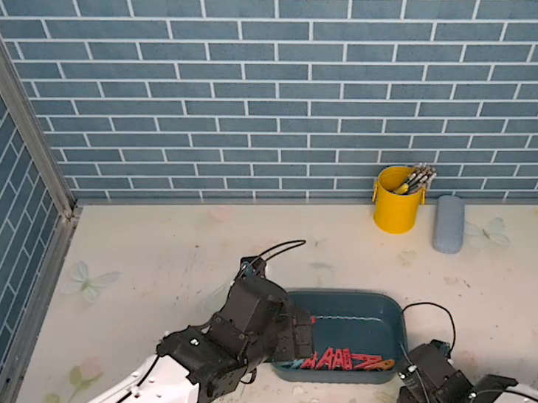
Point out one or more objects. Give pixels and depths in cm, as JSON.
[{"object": "grey blue cylinder case", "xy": [449, 227], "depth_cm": 116.4}, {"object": "yellow pen cup", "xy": [396, 210], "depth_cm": 114.8}, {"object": "pens in yellow cup", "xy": [418, 178], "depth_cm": 104.9}]
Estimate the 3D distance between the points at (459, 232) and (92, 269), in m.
0.767
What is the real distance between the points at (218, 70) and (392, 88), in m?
0.333
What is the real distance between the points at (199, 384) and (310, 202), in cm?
77.7
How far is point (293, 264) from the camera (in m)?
1.108
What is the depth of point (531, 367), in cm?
97.9
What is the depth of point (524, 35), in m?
0.964
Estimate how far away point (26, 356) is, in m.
1.006
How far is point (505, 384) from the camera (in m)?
0.648
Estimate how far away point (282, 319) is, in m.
0.741
